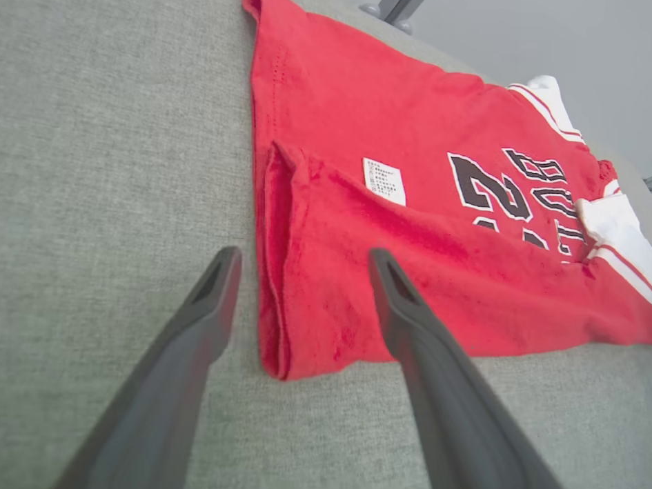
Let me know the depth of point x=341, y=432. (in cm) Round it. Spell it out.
Fourteen centimetres.
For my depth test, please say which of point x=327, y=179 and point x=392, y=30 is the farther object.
Point x=392, y=30.
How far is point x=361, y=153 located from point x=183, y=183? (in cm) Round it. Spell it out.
Ten centimetres.
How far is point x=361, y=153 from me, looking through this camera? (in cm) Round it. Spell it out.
Nineteen centimetres.
